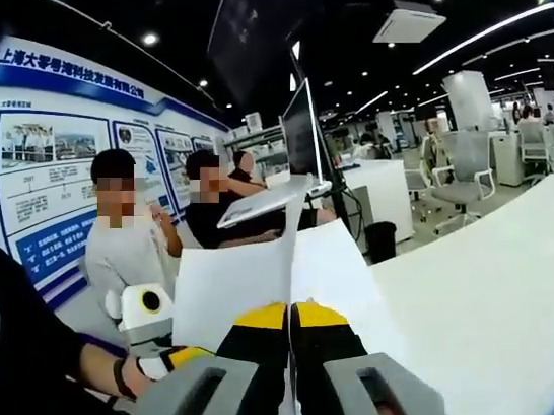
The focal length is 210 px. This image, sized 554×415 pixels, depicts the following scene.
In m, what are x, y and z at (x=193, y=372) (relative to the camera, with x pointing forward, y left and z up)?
(0.053, 0.030, -0.057)

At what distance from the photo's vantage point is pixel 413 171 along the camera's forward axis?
188.5cm

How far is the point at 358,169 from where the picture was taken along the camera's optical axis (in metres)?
1.772

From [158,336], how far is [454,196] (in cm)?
195.0

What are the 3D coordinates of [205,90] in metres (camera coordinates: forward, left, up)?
(3.513, 1.411, 2.238)

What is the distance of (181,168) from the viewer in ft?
8.693

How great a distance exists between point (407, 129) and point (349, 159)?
2.834 meters

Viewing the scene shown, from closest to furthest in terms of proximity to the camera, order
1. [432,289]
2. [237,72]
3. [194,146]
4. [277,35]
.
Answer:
[432,289] → [277,35] → [237,72] → [194,146]

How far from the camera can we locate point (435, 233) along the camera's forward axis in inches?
63.94

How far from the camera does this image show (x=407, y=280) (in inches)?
10.62

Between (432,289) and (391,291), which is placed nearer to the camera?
(432,289)

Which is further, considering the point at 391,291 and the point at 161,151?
the point at 161,151

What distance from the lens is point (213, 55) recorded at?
70.8 centimetres

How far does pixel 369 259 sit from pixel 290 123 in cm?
140.3

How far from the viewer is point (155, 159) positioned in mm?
2102

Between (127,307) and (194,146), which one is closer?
(127,307)

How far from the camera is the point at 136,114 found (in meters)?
1.803

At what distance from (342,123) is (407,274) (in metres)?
4.834

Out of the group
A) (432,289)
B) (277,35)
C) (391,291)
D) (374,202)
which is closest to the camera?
(432,289)

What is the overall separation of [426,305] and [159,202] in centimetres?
233.9

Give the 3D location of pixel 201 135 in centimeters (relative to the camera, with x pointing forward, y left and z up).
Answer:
(358.1, 139.5, 131.0)

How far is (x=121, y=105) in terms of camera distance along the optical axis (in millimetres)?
1543

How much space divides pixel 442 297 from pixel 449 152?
2329mm
